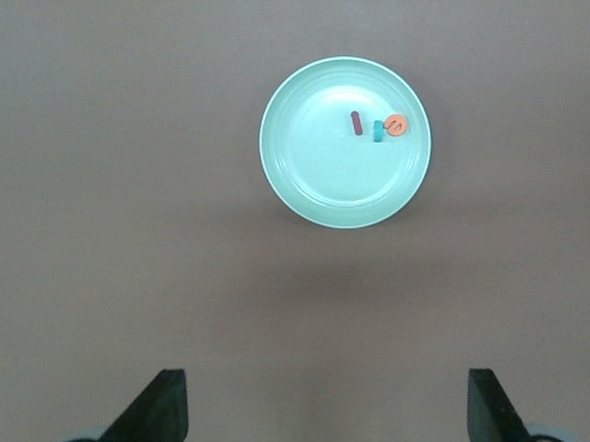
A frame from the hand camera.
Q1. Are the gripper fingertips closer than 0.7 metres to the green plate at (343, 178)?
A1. yes

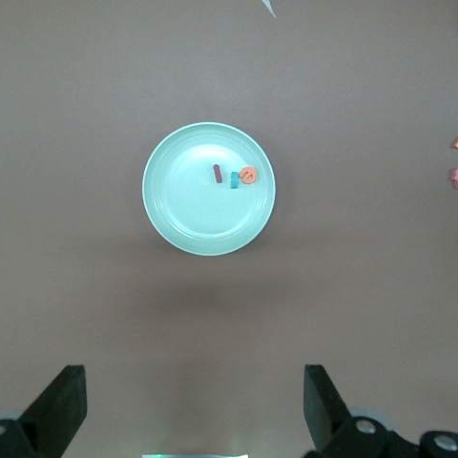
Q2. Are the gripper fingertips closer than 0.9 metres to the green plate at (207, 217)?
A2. yes

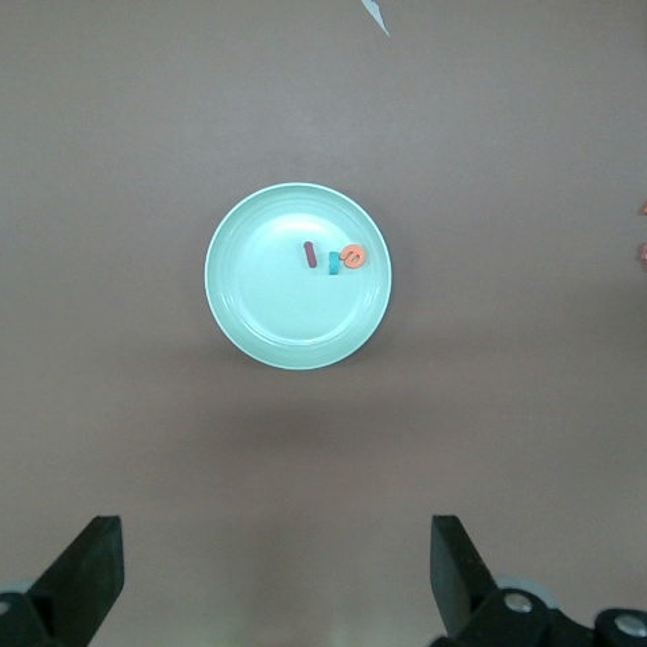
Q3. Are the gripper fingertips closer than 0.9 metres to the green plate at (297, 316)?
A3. yes

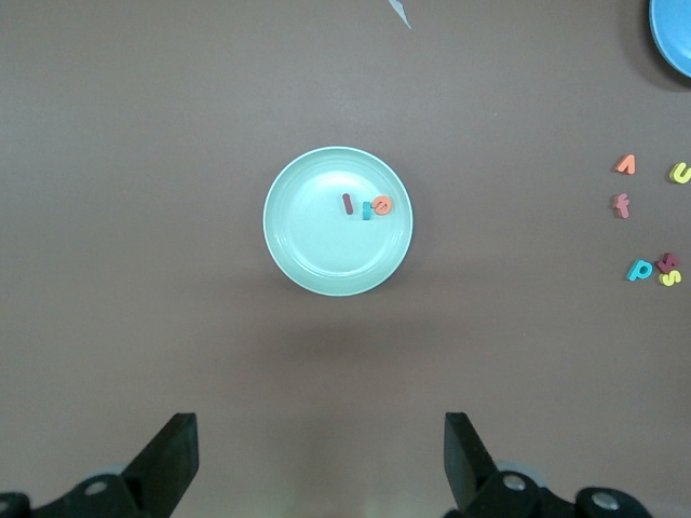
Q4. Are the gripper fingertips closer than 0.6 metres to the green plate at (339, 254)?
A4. yes

